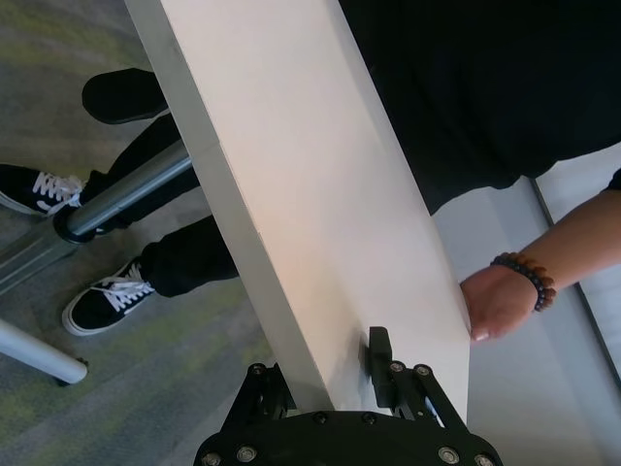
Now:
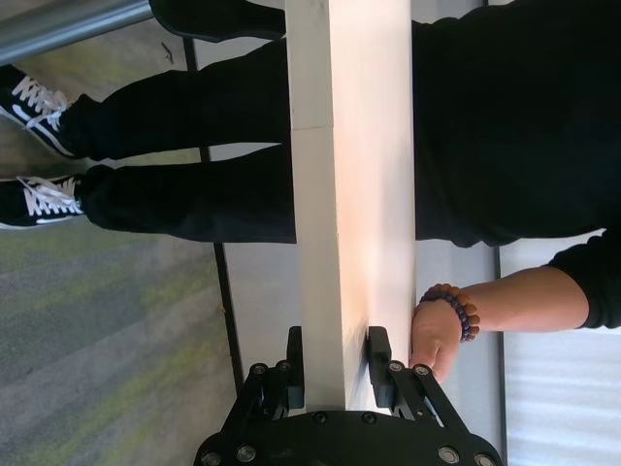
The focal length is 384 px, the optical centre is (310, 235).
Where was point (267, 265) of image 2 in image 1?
hidden
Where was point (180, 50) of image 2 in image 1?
hidden
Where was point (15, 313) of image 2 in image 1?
[152, 395]
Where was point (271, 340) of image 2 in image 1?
hidden
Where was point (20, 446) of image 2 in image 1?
out of view
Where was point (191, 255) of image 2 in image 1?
hidden
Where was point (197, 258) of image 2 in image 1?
hidden
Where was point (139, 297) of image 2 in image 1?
[239, 360]
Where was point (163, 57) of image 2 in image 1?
hidden
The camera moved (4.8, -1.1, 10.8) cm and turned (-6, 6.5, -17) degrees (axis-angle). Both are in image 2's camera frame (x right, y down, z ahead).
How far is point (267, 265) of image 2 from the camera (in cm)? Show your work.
Same point in image 1: hidden, so can't triangulate
Depth ≈ 145.1 cm
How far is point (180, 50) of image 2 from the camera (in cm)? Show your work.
Same point in image 1: hidden, so can't triangulate
Depth ≈ 135.8 cm
